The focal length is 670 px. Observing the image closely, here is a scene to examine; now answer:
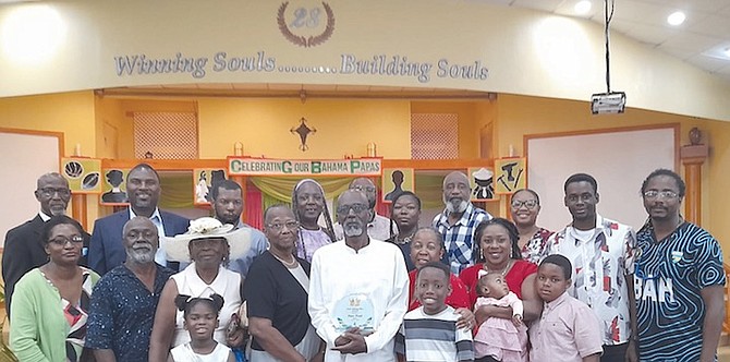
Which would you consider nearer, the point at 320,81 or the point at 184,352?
the point at 184,352

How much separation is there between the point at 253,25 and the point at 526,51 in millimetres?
2511

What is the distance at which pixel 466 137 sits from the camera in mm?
9898

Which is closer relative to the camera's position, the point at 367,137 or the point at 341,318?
the point at 341,318

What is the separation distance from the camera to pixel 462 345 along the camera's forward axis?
103 inches

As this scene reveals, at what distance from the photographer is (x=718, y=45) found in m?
6.24

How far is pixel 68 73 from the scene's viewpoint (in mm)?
5711

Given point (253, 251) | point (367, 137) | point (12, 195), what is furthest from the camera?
point (367, 137)

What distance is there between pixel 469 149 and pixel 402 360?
7.27m

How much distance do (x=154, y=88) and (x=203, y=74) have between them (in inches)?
116

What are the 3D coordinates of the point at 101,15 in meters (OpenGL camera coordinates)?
(-2.25, 1.41, -5.72)

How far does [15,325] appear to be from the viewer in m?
2.67

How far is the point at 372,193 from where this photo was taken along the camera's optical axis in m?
3.94

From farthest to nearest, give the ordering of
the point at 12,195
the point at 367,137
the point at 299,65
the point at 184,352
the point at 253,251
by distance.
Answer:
the point at 367,137 > the point at 12,195 > the point at 299,65 > the point at 253,251 > the point at 184,352

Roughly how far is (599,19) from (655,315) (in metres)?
4.12

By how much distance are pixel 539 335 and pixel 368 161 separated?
565 centimetres

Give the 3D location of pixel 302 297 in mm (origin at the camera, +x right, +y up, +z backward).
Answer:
(-261, -484, -2791)

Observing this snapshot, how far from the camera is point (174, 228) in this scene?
3248 mm

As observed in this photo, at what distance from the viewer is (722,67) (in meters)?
6.82

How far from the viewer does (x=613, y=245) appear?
9.87ft

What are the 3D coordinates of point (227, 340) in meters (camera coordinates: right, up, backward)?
(-0.57, -0.65, -2.74)

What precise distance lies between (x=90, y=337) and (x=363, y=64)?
12.6ft
